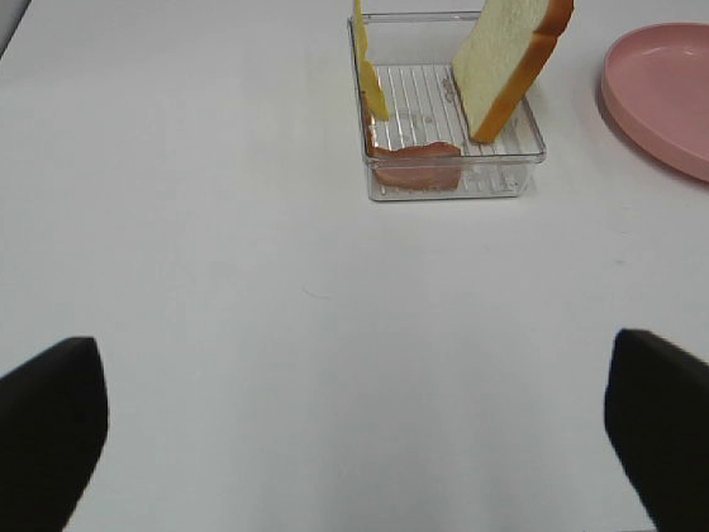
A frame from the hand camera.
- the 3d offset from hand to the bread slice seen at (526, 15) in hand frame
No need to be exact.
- right 132 mm, then up 44 mm, then forward 385 mm
